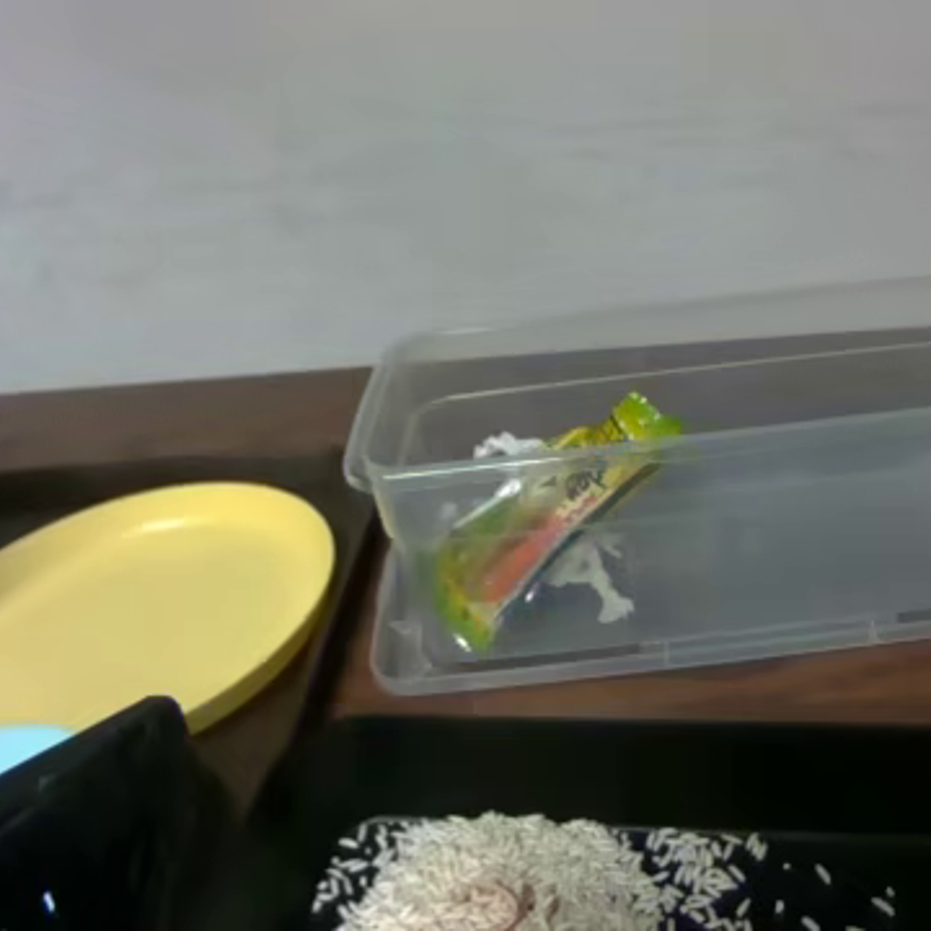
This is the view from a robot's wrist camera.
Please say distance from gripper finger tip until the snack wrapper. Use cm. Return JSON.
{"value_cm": 24.1}
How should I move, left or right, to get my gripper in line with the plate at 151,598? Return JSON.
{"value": "left"}
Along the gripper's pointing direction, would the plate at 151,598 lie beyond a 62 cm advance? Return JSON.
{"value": false}
